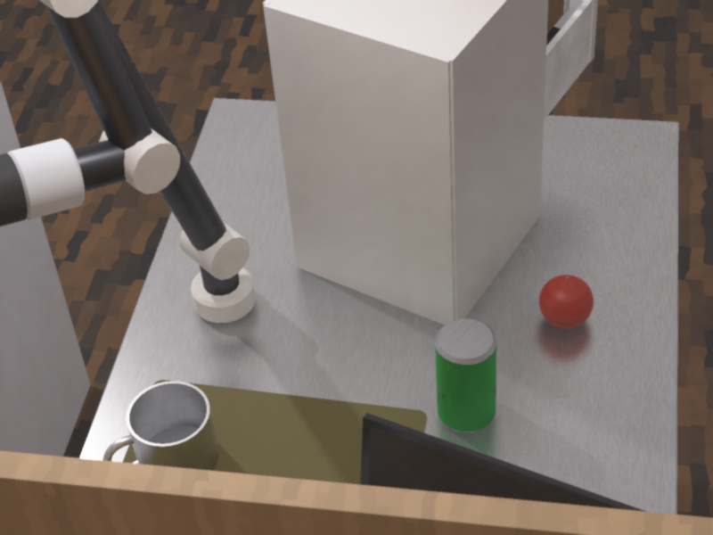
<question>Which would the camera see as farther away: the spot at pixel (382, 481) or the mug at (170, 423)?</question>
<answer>the mug at (170, 423)</answer>
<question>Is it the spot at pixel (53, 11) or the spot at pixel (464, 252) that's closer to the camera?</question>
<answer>the spot at pixel (53, 11)</answer>
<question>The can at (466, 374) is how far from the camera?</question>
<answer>151cm</answer>
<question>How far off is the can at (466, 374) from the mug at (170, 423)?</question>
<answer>35cm</answer>
